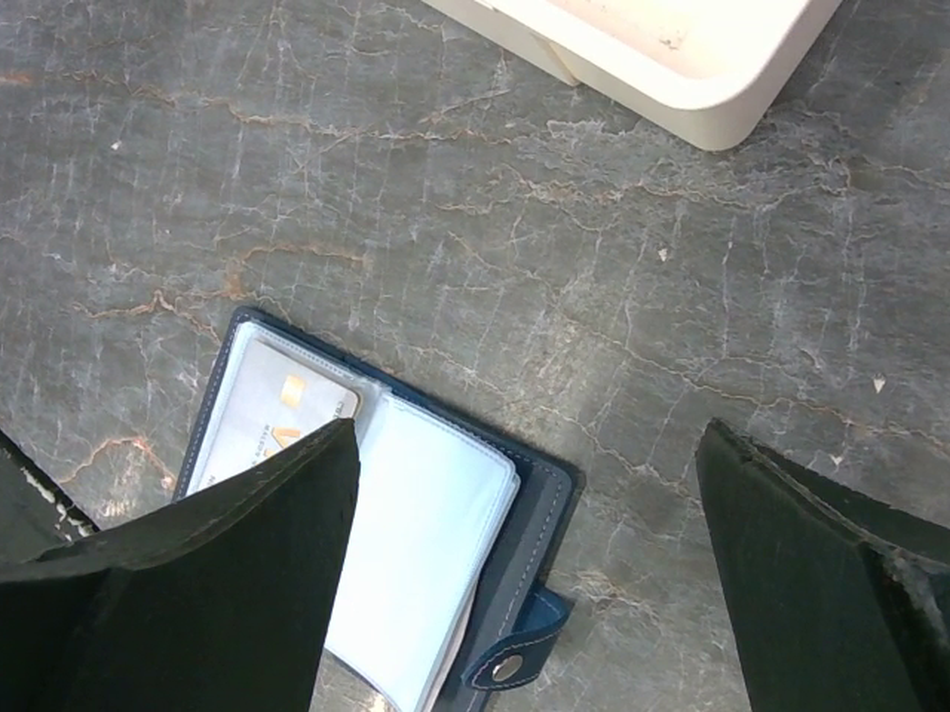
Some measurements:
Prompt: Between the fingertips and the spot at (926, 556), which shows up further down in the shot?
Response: The spot at (926, 556)

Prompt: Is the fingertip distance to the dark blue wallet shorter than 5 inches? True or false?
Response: True

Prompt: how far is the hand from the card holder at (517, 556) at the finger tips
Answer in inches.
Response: 2.9

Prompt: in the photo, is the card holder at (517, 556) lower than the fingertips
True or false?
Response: True

